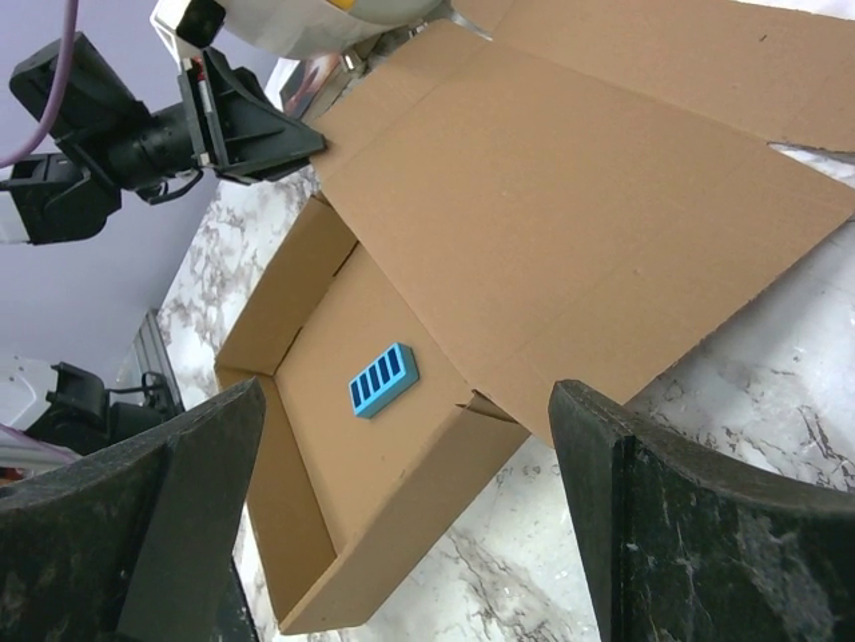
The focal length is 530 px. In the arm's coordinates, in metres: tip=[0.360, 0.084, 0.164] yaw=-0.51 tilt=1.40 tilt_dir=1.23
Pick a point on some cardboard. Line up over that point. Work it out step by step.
Cardboard: at (568, 190)
Where the gripper would land: (634, 461)
Error right in the picture ≈ 0.003 m
Error up in the picture ≈ 0.142 m
Picture right, in the arm's axes = (cos(yaw), sin(yaw)) = (cos(-0.51), sin(-0.51)) = (0.873, -0.488)
Picture up, in the arm's axes = (-sin(yaw), cos(yaw)) = (0.488, 0.873)
Move = error right × picture right + error up × picture up = 0.003 × (0.873, -0.488) + 0.142 × (0.488, 0.873) = (0.072, 0.123) m
New position = tip + move = (0.360, 0.084) + (0.072, 0.123) = (0.432, 0.207) m
Distance to move = √(0.072² + 0.123²) = 0.143 m
Lined up to begin with (within 0.02 m)? 0.143 ≥ 0.02, so no
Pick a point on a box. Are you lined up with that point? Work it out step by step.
Box: at (352, 495)
Where the gripper would land: (634, 461)
Error right in the picture ≈ -0.212 m
Error up in the picture ≈ 0.006 m (measured parallel to the ground, though from here the point appears below the landing spot)
Picture right, in the arm's axes = (cos(yaw), sin(yaw)) = (cos(-0.51), sin(-0.51)) = (0.873, -0.488)
Picture up, in the arm's axes = (-sin(yaw), cos(yaw)) = (0.488, 0.873)
Move = error right × picture right + error up × picture up = -0.212 × (0.873, -0.488) + 0.006 × (0.488, 0.873) = (-0.182, 0.109) m
New position = tip + move = (0.360, 0.084) + (-0.182, 0.109) = (0.178, 0.193) m
Distance to move = √((-0.182)² + 0.109²) = 0.212 m
Lined up (within 0.02 m)? 0.212 ≥ 0.02, so no
